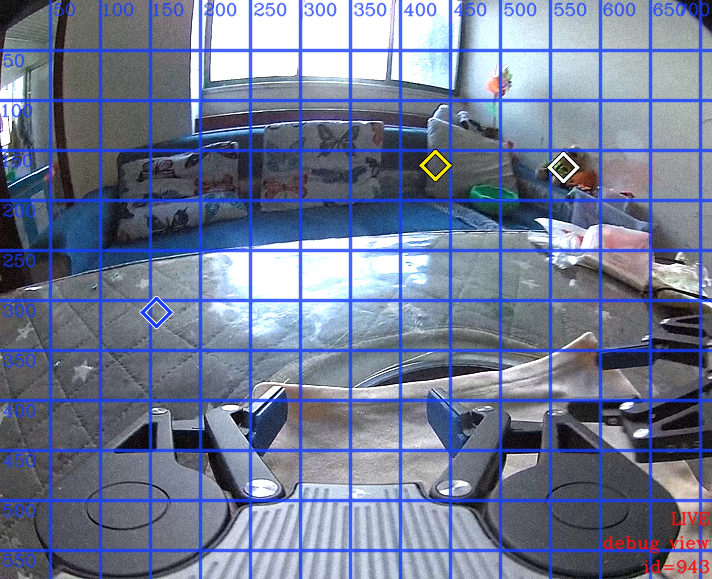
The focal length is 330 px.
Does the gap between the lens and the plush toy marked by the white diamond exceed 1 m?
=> yep
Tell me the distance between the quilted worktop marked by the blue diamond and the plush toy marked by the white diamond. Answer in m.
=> about 2.08 m
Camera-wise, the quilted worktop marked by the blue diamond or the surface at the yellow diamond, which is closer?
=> the quilted worktop marked by the blue diamond
